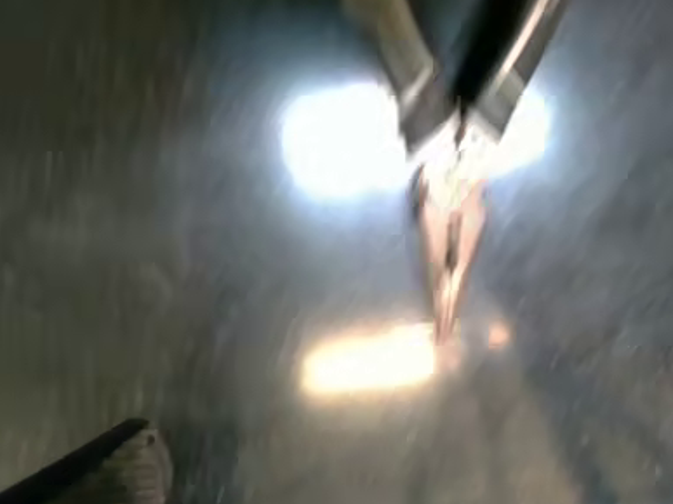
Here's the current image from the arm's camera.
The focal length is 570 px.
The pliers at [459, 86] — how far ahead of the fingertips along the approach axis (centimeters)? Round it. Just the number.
9
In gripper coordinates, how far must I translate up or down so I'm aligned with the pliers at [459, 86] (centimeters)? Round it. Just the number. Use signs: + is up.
4
